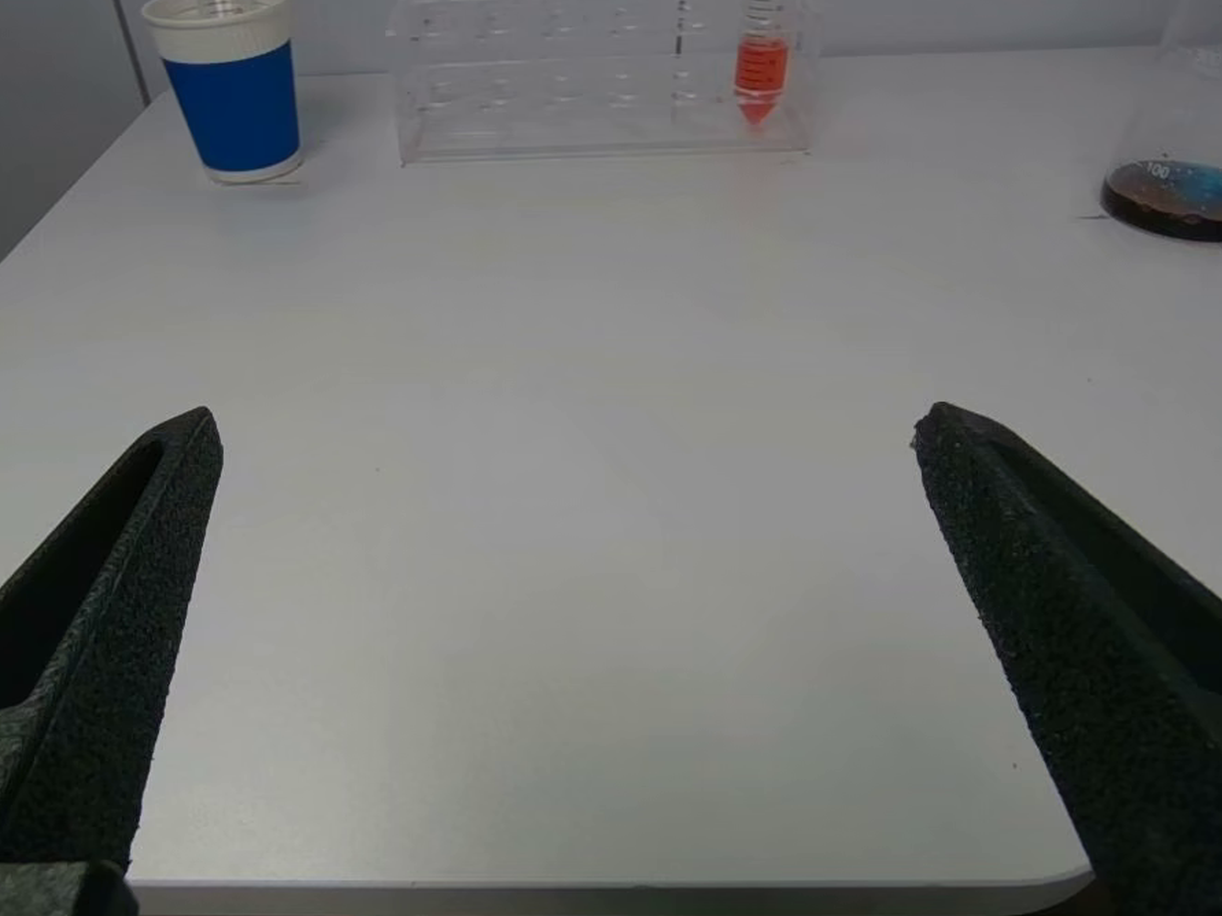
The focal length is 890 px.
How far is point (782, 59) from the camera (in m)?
0.50
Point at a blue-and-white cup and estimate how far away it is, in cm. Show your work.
Location: (226, 51)
Endpoints: (175, 89), (293, 80)
Span in pixels = √((293 − 175)² + (89 − 80)²) = 118 px
Actual span ≈ 6.5 cm
Distance from the camera = focal length × actual span ÷ span in pixels = 890 × 6.5 ÷ 118 = 49.0 cm
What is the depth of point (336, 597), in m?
0.28
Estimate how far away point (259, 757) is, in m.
0.24
